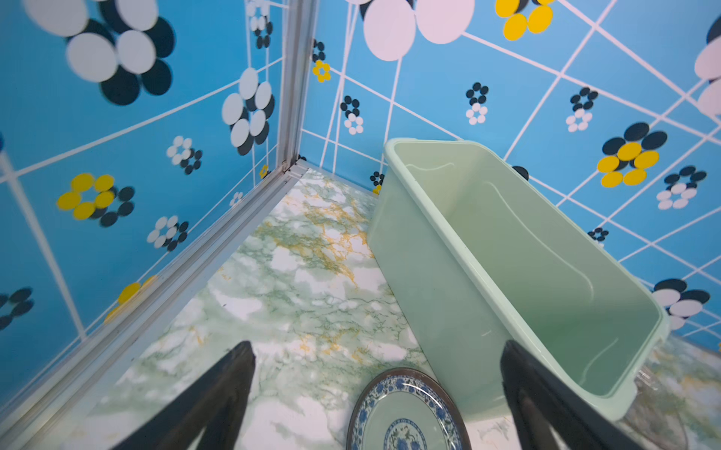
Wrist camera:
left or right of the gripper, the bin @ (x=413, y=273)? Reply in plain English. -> To reach the bin @ (x=413, y=273), the hand has to go right.
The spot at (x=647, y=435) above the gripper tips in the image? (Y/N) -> N.
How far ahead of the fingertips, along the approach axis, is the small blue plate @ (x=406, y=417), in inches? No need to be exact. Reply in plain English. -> The remaining forward travel before the fingers are even with the small blue plate @ (x=406, y=417) is 4 in.
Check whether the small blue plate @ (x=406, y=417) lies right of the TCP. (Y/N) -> Y
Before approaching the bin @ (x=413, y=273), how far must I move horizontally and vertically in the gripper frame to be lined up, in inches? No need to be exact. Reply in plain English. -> In the gripper's frame, pointing the fingers straight at the bin @ (x=413, y=273) calls for a shift of 2 in right and 6 in down.
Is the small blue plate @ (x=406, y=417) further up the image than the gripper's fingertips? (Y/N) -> N.
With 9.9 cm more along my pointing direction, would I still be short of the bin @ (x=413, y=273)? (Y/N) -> Y
